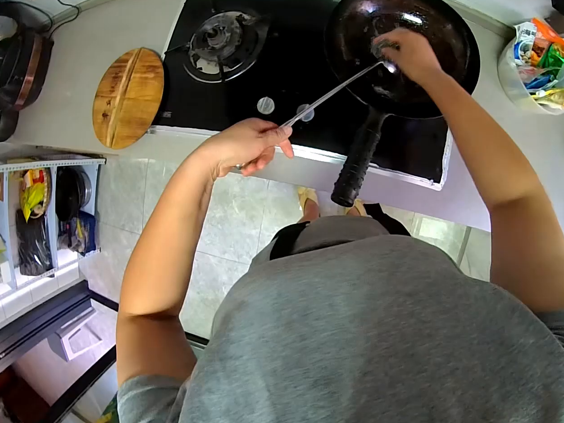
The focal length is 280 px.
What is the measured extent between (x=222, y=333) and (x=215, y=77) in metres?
0.594

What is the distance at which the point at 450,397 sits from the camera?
0.121 metres

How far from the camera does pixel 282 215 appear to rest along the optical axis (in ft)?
4.795

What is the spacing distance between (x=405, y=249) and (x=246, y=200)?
4.215 feet

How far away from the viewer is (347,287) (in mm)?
217

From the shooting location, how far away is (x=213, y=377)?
0.577 feet

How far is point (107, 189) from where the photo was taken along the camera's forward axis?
161.2cm

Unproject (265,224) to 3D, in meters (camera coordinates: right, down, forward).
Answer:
(-0.091, 0.069, 1.481)

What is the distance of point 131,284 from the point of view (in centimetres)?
29.1

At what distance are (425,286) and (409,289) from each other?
0.013 metres

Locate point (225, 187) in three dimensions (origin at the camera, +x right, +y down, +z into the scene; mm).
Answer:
(-302, -128, 1447)

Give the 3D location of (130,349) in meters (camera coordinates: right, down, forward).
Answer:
(-0.173, 0.147, 0.245)

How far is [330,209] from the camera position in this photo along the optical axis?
4.756 ft

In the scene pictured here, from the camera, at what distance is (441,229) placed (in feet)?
4.212

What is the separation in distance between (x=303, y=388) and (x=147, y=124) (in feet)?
2.368

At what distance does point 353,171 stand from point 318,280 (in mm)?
230

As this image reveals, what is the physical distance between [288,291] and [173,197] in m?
0.170

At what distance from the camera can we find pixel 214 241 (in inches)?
59.40
